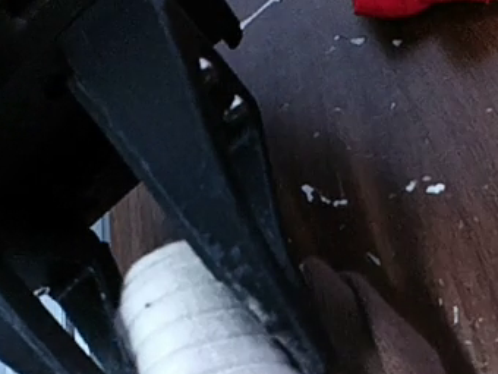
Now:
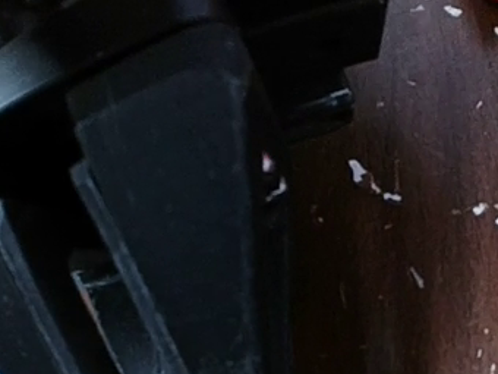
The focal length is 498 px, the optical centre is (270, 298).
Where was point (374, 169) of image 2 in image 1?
[321, 186]
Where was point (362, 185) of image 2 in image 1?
[315, 202]
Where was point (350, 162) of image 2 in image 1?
[303, 187]
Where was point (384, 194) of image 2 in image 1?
[333, 202]
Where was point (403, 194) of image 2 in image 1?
[348, 197]
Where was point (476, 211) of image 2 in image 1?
[409, 189]
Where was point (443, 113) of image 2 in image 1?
[365, 123]
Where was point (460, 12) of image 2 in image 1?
[363, 39]
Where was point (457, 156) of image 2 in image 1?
[384, 152]
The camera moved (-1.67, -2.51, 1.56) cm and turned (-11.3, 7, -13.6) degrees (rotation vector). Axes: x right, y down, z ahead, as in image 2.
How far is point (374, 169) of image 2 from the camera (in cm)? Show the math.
Same point in image 1: (321, 186)
Lens distortion: too large to triangulate
Estimated depth ≈ 11.7 cm
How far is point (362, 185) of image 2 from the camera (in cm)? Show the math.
Same point in image 1: (315, 202)
Lens distortion: small
Corrected for the turn = (315, 202) rotated by (11.3, -7, 13.6) degrees = (290, 104)
Shift in y = 104 - 185 = -81 px
Pixels from centre = 104 - 298 = -194 px
Depth = (focal length * move down - pixels from centre * move ahead) / shift = (498 * (-2.51) - (-194) * 1.56) / (-81) = (-1249.98 - (-302.64)) / (-81) = -947.34 / (-81) = 11.7 cm
